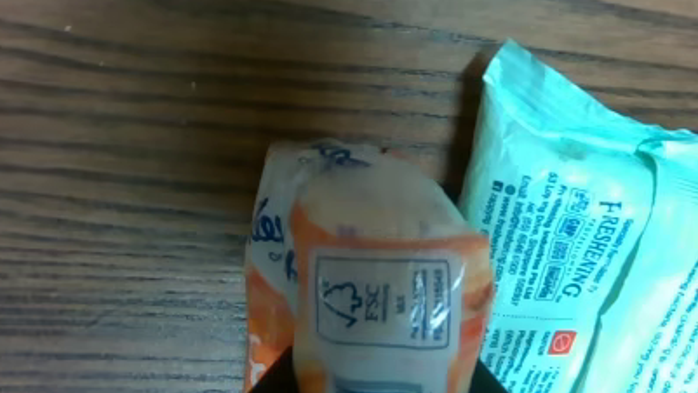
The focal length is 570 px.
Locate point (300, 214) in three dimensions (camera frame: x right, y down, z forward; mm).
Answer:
(-6, 2, 71)

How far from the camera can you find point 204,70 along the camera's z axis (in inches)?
4.19

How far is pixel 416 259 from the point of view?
0.213 feet

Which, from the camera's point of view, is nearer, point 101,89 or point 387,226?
point 387,226

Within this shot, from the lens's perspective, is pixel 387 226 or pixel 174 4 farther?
pixel 174 4

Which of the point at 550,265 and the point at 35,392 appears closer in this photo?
the point at 550,265

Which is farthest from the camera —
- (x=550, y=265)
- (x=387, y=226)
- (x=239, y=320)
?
(x=239, y=320)

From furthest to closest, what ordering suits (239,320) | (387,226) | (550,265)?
(239,320), (550,265), (387,226)

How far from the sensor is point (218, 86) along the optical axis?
107 millimetres

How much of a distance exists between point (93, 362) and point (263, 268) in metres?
0.051

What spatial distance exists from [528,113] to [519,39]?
0.021 meters

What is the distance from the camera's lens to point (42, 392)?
122 mm

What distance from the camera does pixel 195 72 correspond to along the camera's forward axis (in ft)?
0.349

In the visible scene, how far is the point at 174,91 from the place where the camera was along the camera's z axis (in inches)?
4.22

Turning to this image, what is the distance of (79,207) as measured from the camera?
0.368ft

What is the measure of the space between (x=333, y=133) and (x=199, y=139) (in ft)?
0.084

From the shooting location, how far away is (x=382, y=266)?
0.065 meters

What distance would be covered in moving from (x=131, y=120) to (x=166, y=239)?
0.024 m

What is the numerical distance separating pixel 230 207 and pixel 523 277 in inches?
2.27

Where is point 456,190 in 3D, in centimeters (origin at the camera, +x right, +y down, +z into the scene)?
(2.3, -0.1, 11.6)

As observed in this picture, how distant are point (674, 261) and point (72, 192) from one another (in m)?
0.111

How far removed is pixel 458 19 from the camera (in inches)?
4.20

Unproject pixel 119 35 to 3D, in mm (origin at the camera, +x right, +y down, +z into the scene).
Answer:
(-41, -29, 104)
